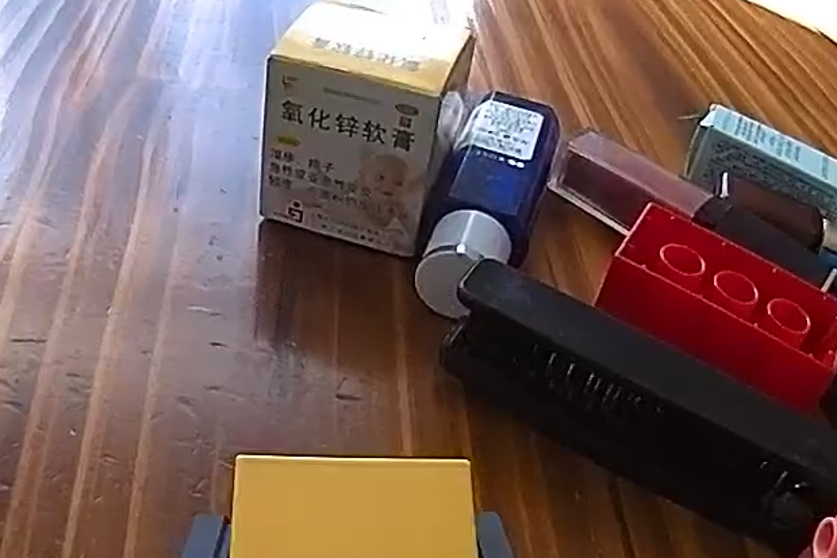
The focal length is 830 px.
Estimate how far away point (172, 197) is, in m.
0.232
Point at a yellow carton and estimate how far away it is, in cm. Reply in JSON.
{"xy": [363, 89], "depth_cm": 19.2}
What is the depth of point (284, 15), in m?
0.329
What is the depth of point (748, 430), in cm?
15.2
